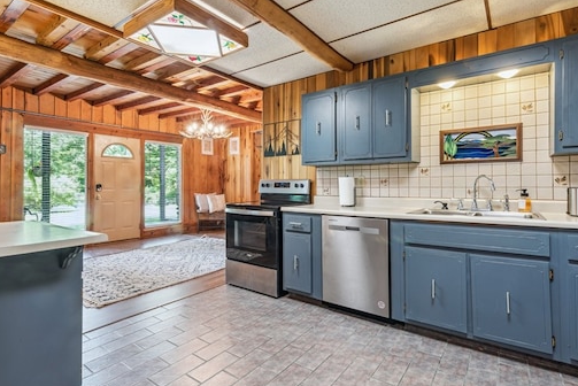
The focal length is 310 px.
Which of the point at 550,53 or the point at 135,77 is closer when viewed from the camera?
the point at 550,53

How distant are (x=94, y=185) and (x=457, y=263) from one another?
631 cm

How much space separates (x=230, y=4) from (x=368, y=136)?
5.26 ft

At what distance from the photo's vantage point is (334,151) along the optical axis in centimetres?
319

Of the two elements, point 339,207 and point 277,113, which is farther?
point 277,113

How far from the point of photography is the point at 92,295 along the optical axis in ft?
10.7

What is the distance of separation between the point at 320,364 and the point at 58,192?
5929 millimetres

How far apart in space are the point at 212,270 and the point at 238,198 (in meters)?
4.10

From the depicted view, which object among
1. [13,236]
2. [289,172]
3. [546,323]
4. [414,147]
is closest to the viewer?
[13,236]

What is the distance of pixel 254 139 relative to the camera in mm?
7936

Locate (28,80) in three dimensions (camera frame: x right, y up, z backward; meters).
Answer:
(-3.99, 1.73, -4.92)

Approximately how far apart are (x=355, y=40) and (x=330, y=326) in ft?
8.09

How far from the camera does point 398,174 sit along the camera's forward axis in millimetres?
3027

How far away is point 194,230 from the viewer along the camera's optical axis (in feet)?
25.3

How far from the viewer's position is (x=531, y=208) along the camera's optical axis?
2327 mm

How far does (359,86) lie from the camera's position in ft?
9.78

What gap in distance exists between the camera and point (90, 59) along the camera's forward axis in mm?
3808

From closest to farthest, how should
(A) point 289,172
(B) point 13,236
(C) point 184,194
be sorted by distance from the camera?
(B) point 13,236
(A) point 289,172
(C) point 184,194

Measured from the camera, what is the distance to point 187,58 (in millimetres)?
2883

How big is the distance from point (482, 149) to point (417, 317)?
1477 mm

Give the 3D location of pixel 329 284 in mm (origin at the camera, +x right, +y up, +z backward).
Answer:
(367, -816, -2803)

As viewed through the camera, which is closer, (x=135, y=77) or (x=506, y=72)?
(x=506, y=72)

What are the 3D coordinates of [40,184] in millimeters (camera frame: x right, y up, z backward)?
(-4326, 159, -5637)
